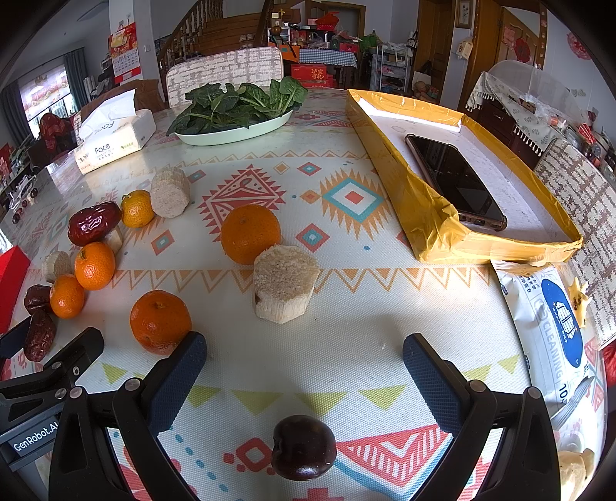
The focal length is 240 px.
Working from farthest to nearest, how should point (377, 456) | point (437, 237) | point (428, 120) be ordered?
1. point (428, 120)
2. point (437, 237)
3. point (377, 456)

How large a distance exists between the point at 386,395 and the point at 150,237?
0.645ft

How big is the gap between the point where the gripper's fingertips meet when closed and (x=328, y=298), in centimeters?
2.2

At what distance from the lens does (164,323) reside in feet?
0.30

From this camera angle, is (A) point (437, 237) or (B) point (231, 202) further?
(B) point (231, 202)

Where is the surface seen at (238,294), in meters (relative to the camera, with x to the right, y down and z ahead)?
(-0.038, 0.016, 0.133)

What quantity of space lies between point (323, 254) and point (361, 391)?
0.09 metres

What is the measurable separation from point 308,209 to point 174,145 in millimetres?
246

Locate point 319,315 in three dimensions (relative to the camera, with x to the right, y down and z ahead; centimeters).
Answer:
(0.8, 2.6, 12.5)

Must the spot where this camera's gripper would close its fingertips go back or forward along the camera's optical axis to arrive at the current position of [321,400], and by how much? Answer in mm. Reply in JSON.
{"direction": "back", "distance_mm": 31}

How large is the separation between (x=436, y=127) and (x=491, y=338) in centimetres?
36.9

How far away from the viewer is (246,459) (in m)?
0.08

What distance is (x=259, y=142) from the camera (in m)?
0.25

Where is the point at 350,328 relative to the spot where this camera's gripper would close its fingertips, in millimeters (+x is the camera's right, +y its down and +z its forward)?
(23, -3, -9)

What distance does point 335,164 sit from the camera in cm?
21.7

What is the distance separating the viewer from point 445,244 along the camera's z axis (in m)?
0.12

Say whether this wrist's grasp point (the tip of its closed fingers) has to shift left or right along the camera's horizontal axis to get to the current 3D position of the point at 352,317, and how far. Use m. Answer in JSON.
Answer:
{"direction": "right", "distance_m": 0.025}

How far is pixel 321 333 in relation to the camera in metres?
0.12

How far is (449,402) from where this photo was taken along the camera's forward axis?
0.200ft

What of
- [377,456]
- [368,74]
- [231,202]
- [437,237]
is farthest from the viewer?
[368,74]

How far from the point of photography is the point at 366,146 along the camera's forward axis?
0.23 m

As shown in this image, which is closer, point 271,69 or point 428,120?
point 428,120

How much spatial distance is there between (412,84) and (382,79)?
466 millimetres

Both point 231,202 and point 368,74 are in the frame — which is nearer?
point 231,202

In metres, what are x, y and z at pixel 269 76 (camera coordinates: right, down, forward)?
(-0.116, -0.633, 0.598)

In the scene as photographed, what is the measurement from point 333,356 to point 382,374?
27mm

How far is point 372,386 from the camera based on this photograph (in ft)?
0.33
